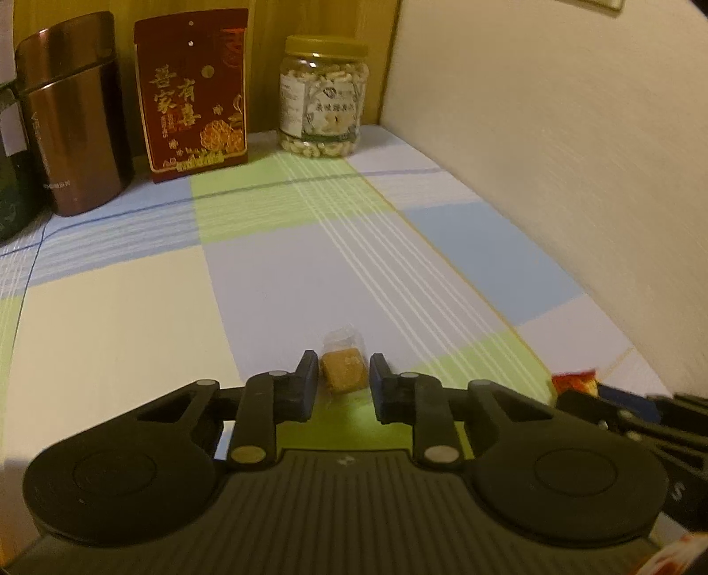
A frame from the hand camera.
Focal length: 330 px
I want to know how far the spot at pixel column 153, row 244 is from the spot at pixel column 148, row 145. I need it in metres. No need to be exact. Use a full sentence.

The distance separating the spot at pixel column 153, row 244 and the spot at pixel column 148, row 145 is roughly 0.11 metres.

Estimate the real-world distance between the spot at pixel column 590, row 249 and the spot at pixel column 375, row 178. I need it in metres. No need to be exact. Use a full sentence.

The vector from the spot at pixel column 590, row 249 to the spot at pixel column 375, row 178 has a length of 0.23 metres.

Which one's further back, the spot at pixel column 375, row 178 or the spot at pixel column 186, row 186? Use a full sentence.

Out of the spot at pixel column 375, row 178 and the spot at pixel column 186, row 186, the one further from the camera is the spot at pixel column 375, row 178.

